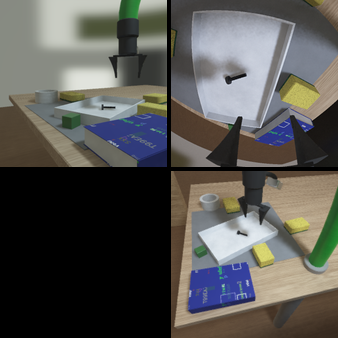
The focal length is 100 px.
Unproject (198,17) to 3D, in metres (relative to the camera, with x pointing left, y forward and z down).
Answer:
(0.116, 0.152, -0.131)

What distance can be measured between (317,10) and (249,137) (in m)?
2.542

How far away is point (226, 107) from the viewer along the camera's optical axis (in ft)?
0.968

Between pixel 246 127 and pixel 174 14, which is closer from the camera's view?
pixel 174 14

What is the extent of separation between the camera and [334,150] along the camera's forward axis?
0.286m

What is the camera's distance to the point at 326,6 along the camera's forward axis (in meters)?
0.126

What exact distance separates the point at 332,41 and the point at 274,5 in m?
0.151

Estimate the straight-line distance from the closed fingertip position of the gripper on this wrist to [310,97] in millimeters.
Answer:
137

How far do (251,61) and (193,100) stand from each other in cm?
24.4

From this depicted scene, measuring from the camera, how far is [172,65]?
0.745 ft

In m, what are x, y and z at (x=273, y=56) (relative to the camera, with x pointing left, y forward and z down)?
(-0.039, 0.200, -0.055)

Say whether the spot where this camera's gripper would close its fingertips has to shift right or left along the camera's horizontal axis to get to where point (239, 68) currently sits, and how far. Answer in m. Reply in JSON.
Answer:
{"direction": "left", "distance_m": 0.048}

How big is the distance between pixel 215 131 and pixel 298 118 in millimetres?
2395

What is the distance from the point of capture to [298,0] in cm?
13.1

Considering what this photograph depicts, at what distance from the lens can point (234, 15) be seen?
0.158 m

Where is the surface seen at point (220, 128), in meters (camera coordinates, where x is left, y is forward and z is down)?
(0.774, 2.024, 0.996)

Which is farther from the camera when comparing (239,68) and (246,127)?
(246,127)

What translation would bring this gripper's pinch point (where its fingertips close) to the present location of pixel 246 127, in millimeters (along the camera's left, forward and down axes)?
(47, 225, 122)

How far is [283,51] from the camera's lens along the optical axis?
17.8 centimetres

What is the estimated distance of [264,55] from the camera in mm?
200

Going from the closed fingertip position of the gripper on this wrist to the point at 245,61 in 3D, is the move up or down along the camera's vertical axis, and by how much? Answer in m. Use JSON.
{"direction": "up", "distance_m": 0.093}

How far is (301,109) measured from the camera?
0.952ft

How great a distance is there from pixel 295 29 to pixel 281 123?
0.250 m

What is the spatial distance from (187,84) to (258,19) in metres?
0.260
